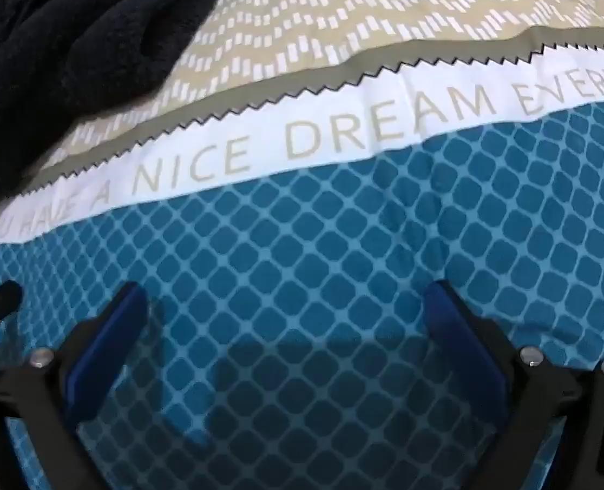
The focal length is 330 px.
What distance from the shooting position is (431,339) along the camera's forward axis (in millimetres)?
97

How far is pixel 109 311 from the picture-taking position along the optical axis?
0.092m

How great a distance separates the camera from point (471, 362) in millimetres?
78

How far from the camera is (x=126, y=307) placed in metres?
0.098

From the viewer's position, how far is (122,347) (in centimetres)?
9.4

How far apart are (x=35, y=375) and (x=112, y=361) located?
0.028 meters

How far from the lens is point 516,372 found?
0.068 m

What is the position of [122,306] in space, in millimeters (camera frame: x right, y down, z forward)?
(-58, 22, 97)

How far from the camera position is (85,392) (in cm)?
6.7

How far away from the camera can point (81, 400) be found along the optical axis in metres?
0.064

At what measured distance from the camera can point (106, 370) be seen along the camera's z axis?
0.266 ft

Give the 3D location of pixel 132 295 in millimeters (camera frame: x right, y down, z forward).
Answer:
(-58, 19, 104)

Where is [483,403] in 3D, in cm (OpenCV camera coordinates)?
(4.7, 4.2, 6.9)
